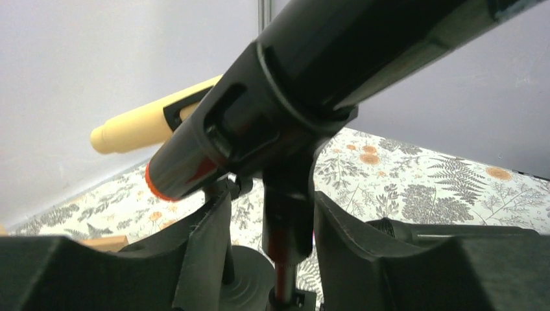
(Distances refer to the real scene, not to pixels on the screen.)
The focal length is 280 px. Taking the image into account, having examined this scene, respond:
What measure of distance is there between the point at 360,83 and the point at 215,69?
25.37 inches

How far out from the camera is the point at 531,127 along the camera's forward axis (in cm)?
55.2

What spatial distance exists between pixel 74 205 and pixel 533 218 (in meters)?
0.708

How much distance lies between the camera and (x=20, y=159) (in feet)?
1.298

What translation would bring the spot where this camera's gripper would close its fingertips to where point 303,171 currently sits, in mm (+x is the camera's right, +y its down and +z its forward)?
(13, -14, -41)

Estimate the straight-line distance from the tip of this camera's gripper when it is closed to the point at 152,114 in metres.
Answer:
0.109

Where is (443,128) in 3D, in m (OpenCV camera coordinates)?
(0.386, -0.069, 0.637)

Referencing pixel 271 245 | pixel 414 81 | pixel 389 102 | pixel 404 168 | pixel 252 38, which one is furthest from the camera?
pixel 252 38

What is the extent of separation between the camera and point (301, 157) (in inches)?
3.95

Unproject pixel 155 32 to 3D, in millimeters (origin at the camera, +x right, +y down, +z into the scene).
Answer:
(-223, -233, 509)

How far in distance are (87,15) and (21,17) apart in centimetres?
7.9

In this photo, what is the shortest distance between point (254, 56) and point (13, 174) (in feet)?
1.603

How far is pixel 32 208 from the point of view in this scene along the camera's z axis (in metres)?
0.424

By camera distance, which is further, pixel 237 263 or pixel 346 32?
pixel 237 263

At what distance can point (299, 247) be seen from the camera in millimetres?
124

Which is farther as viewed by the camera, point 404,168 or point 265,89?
point 404,168

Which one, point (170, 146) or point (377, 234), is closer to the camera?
point (377, 234)

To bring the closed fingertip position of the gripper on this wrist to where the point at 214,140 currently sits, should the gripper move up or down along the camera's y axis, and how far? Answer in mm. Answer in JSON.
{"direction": "up", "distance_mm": 25}

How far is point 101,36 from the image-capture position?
43.6 centimetres

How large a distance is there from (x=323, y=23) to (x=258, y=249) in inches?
13.28

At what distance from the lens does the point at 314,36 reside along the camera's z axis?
0.070 m

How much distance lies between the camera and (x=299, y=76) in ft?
0.250

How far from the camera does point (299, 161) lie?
4.08 inches

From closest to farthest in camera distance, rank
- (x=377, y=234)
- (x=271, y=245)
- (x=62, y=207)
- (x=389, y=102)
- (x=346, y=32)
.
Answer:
1. (x=346, y=32)
2. (x=377, y=234)
3. (x=271, y=245)
4. (x=62, y=207)
5. (x=389, y=102)

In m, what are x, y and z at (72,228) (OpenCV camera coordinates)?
(-0.289, 0.100, 0.392)

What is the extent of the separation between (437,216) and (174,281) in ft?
1.489

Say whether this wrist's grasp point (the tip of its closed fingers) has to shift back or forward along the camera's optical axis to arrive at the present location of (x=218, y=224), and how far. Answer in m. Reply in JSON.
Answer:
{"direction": "back", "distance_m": 0.036}
